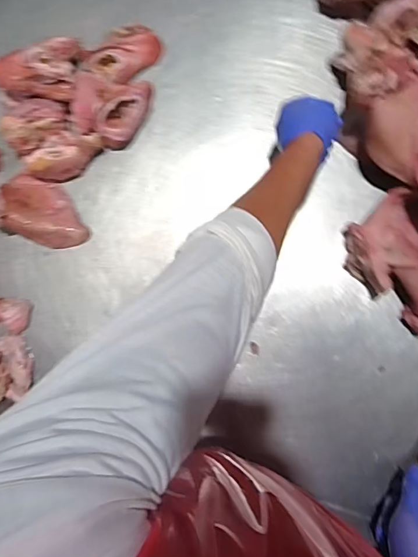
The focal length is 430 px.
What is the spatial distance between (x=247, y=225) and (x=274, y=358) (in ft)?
1.075

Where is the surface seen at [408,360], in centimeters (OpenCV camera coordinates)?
(29.5, 12.0, 65.9)

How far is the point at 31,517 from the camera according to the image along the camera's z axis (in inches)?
6.79

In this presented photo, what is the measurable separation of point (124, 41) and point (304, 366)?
1.909 feet

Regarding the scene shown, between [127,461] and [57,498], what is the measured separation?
2.02 inches

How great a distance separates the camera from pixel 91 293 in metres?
0.691

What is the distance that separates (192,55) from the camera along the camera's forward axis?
2.294 feet

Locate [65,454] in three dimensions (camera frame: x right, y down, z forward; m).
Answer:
(-0.068, 0.083, 0.201)

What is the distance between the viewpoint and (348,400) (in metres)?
0.656

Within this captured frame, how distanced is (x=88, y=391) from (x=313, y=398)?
0.481m

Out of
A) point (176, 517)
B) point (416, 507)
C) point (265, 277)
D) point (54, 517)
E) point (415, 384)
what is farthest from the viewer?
point (415, 384)

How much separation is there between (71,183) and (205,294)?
454 mm

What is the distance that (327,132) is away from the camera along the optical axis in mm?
570

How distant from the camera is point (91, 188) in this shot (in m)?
0.699

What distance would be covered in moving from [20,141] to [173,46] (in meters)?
0.301

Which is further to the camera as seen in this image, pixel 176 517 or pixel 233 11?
pixel 233 11

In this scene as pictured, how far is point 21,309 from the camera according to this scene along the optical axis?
2.212ft

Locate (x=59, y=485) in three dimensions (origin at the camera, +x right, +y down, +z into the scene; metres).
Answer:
(-0.066, 0.090, 0.186)

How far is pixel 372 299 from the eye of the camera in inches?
25.92

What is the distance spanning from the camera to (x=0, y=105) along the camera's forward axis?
2.285ft

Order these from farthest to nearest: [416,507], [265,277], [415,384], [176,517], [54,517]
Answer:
1. [415,384]
2. [416,507]
3. [265,277]
4. [176,517]
5. [54,517]

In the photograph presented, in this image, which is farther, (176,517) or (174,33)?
(174,33)

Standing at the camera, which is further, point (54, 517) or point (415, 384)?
point (415, 384)
